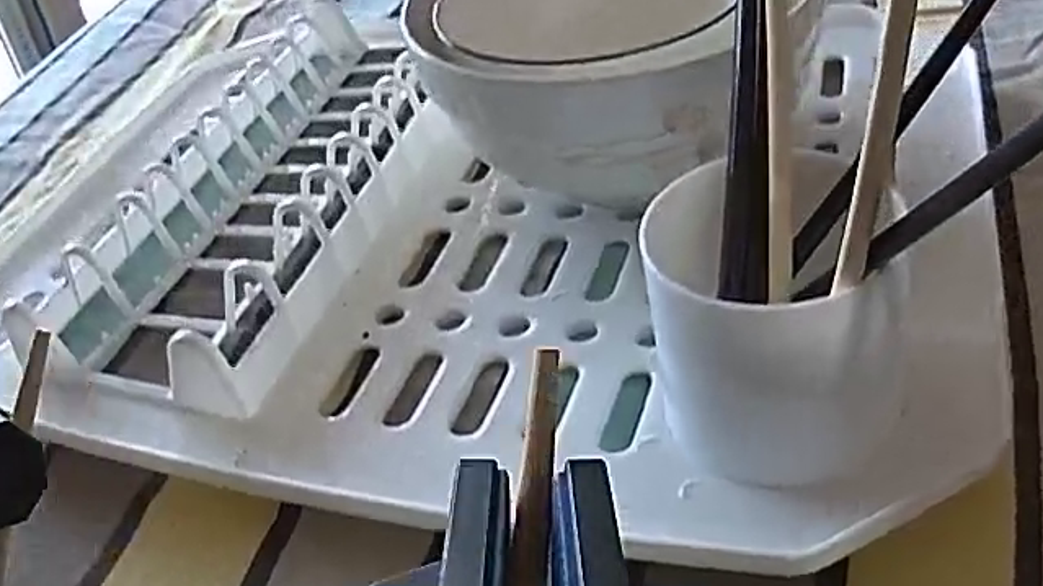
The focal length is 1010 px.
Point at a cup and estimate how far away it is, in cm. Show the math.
Pixel: (774, 394)
Opposite edges: (652, 324), (900, 324)
Size in the image = 900 - 652 = 248 px
Real size ≈ 6.0 cm
Depth = focal length · real size / size in the image = 1010 · 6.0 / 248 = 24.4 cm
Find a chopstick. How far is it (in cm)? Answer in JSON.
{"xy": [874, 165], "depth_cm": 19.9}
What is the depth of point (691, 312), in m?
0.230
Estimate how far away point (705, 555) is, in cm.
23.2
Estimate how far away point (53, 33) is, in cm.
122.1
